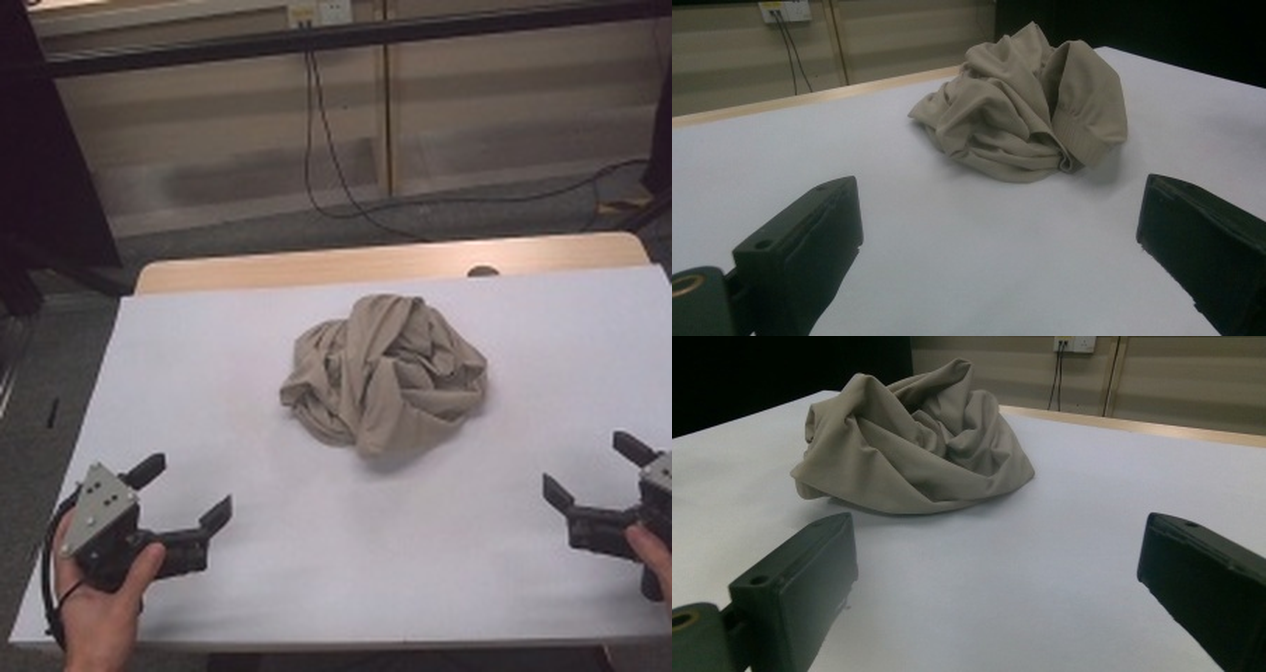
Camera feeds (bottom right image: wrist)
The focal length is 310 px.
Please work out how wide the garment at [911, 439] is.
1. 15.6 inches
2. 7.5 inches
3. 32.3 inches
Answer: 2. 7.5 inches
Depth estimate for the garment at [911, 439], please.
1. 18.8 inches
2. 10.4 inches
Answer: 2. 10.4 inches
